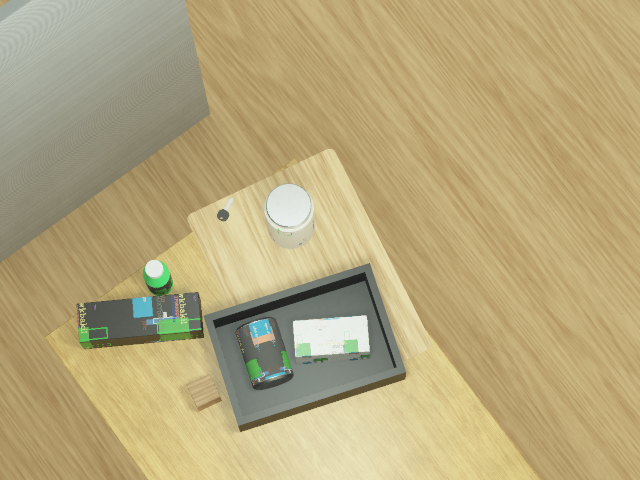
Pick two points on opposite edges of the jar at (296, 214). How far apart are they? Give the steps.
True size ≈ 8.2 cm
Opposite edges: (266, 220), (313, 212)
Size in the image = √((313 − 266)² + (220 − 212)²) = 48 px
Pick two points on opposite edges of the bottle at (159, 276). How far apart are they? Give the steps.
True size ≈ 4.4 cm
Opposite edges: (145, 282), (169, 273)
Size in the image = √((169 − 145)² + (282 − 273)²) = 26 px
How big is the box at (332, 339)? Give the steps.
True size ≈ 12.6 cm
Opposite edges: (294, 342), (368, 337)
Size in the image = √((368 − 294)² + (342 − 337)²) = 74 px
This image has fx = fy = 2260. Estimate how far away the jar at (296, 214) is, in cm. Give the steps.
Depth = focal length × true size ÷ size in the image = 2260 × 8.2 ÷ 48 = 386.1 cm
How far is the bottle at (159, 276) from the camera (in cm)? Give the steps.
Depth = focal length × true size ÷ size in the image = 2260 × 4.4 ÷ 26 = 382.5 cm
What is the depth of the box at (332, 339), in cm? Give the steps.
Depth = focal length × true size ÷ size in the image = 2260 × 12.6 ÷ 74 = 384.8 cm
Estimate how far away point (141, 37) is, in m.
4.067
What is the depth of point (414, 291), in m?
4.649
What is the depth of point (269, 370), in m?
3.845
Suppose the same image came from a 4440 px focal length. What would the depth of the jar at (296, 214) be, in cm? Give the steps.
Depth = focal length × true size ÷ size in the image = 4440 × 8.2 ÷ 48 = 758.5 cm
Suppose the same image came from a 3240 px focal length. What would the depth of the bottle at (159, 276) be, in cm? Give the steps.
Depth = focal length × true size ÷ size in the image = 3240 × 4.4 ÷ 26 = 548.3 cm
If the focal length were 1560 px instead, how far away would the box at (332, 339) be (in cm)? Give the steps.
Depth = focal length × true size ÷ size in the image = 1560 × 12.6 ÷ 74 = 265.6 cm
